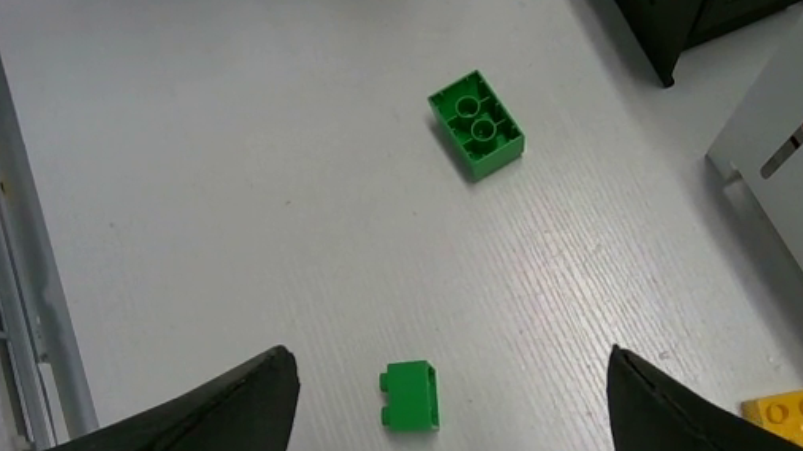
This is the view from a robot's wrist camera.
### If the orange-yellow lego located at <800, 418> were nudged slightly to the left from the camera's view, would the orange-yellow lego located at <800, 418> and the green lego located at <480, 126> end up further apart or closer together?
closer together

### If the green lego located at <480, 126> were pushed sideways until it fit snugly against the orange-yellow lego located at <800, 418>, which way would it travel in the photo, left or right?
right

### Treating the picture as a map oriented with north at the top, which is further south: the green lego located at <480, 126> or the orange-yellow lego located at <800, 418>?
the orange-yellow lego

